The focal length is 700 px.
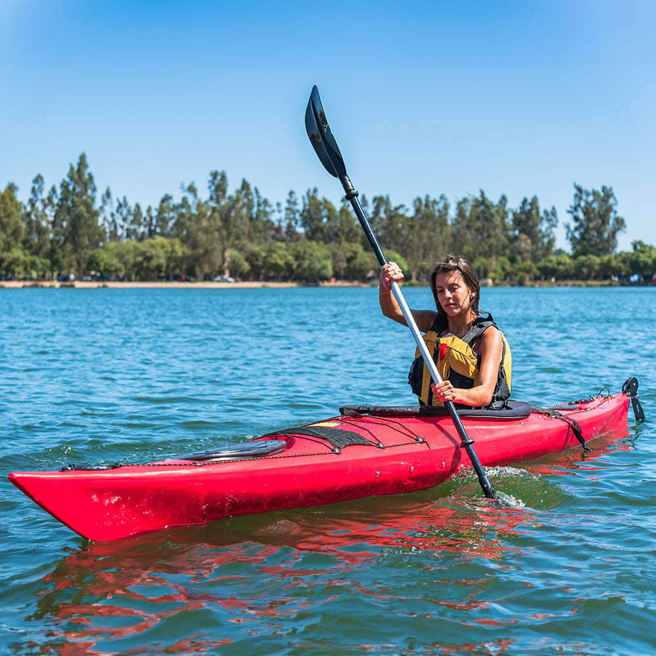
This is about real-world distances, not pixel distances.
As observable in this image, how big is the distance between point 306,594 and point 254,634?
1.48 ft

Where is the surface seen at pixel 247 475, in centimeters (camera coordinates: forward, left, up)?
(437, 50, -93)

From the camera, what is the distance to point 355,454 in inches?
187

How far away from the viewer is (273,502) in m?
4.55

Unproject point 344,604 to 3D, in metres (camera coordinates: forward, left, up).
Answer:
(3.50, -0.08, -1.39)

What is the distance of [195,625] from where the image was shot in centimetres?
328

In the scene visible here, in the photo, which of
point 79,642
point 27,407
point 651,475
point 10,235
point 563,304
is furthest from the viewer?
point 10,235

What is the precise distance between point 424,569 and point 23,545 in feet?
7.87

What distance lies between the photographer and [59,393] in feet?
31.4

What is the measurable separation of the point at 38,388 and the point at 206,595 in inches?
291

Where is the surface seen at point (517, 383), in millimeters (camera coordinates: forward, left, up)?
(10867, -2967, -866)

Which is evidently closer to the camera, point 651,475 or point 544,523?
point 544,523

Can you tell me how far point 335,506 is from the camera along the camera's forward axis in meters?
4.86

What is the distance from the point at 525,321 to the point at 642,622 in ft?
84.1

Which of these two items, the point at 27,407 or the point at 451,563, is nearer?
the point at 451,563

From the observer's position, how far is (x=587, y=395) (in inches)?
378

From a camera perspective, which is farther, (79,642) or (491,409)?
(491,409)

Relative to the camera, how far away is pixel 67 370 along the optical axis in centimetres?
1193

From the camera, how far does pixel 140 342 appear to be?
17.2 meters

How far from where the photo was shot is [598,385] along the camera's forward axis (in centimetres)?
1059

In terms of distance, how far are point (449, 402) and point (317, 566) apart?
5.08 ft

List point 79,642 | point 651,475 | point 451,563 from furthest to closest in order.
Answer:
point 651,475 → point 451,563 → point 79,642

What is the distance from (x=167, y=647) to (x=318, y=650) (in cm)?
67
